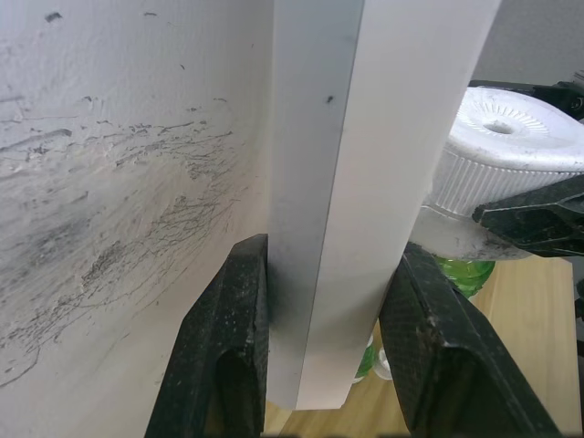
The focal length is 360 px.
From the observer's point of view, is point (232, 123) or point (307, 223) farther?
point (232, 123)

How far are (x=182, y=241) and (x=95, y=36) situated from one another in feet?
0.440

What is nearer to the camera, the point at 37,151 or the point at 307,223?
the point at 307,223

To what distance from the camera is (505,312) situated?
42.3 cm

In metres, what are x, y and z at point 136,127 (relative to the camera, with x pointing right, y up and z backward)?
(-0.057, 0.034, -0.136)

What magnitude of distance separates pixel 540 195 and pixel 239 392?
10.4 cm

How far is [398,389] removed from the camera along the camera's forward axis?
0.074 metres

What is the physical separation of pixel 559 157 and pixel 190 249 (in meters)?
0.197

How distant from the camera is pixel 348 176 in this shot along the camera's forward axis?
0.200 ft

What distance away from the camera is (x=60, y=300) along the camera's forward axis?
14.8cm

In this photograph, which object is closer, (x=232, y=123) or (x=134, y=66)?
(x=134, y=66)

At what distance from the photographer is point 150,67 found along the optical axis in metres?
0.130

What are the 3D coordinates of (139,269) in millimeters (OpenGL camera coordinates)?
(-79, -28, -192)

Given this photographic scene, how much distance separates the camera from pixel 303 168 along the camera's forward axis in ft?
0.201

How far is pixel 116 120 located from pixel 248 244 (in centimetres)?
7.6

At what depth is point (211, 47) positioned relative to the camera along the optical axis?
0.518 ft

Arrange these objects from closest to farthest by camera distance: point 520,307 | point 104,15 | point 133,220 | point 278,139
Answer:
point 278,139
point 104,15
point 133,220
point 520,307

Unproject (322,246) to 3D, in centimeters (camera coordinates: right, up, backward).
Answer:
(0.7, -0.6, -6.9)

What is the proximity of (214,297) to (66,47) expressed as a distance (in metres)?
0.083

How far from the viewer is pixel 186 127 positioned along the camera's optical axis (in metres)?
0.166

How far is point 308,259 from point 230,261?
0.059 ft

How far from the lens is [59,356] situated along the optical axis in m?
0.168

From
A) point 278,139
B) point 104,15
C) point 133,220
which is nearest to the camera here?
point 278,139
